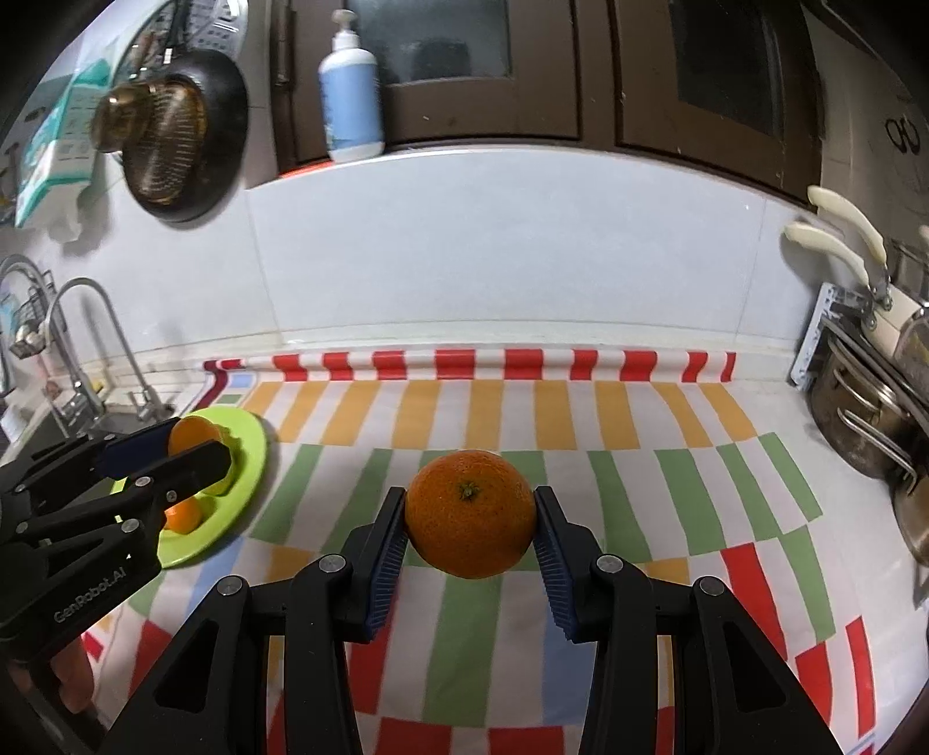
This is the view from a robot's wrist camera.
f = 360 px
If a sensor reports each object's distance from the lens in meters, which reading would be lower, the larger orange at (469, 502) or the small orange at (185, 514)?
The larger orange.
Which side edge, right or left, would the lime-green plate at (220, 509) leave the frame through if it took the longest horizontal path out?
Right.
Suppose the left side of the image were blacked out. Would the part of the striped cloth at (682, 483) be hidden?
No.
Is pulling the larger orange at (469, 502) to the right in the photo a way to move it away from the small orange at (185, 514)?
Yes.
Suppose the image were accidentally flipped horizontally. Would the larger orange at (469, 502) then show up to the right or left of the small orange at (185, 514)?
Left.
